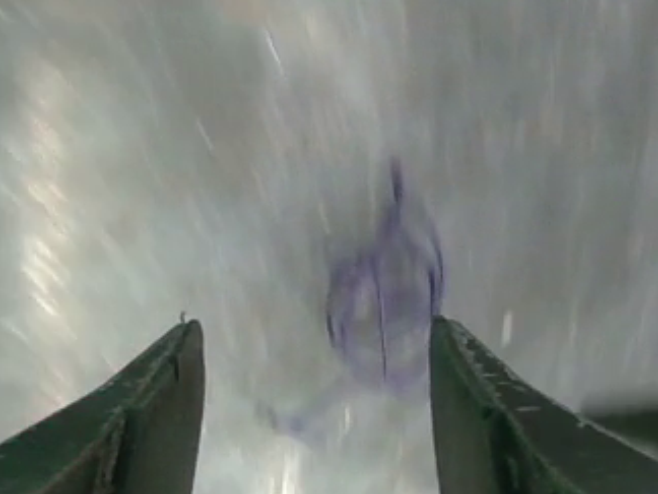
Query: how far is it point x=204, y=31 to point x=51, y=405
(Unit: centimetres)
Result: In the real scene, point x=204, y=31 and point x=51, y=405 are separated by 13.2 centimetres, point to point.
Query: Estimate how far point x=587, y=218 lies from point x=159, y=249 in the physical scene. (Unit: centimetres)
Result: The vector from point x=159, y=249 to point x=587, y=218 has a length of 23.2 centimetres.
Query: Please tell me the depth of point x=159, y=249 as seen from the camera. (Unit: centimetres)
Result: The range from the camera to point x=159, y=249 is 26.7 centimetres.
Query: Tell me: point x=51, y=405 or point x=27, y=49, which is nearer the camera?
Result: Between point x=51, y=405 and point x=27, y=49, the one closer to the camera is point x=27, y=49.
Query: Is point x=204, y=31 more than 30 centimetres from where the picture was taken? (Y/N)
Result: N
Query: I need to know if point x=464, y=194 is closer than 50 centimetres to the camera. (Y/N)
Result: Y
Query: Is the separation between point x=137, y=277 and the camera under 10 centimetres? (Y/N)
Result: N
